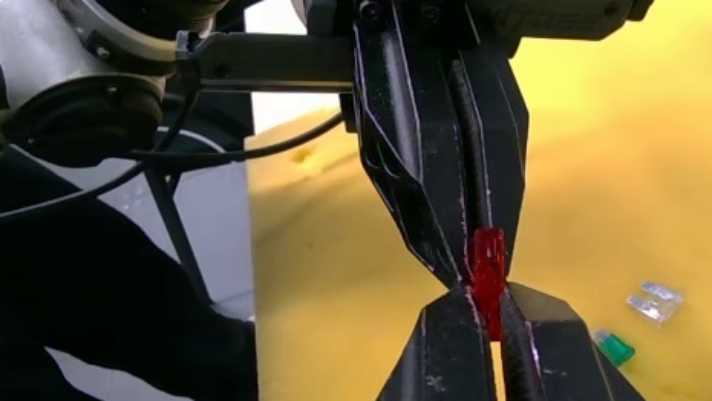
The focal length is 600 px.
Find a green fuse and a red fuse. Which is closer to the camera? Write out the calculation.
Green fuse: at (625, 351), depth: about 24.6 cm
Red fuse: at (489, 285), depth: about 9.5 cm
Comparison: 9.5 < 24.6
Answer: red fuse
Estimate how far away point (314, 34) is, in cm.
14.8
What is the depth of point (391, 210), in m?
0.119
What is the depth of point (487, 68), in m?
0.126
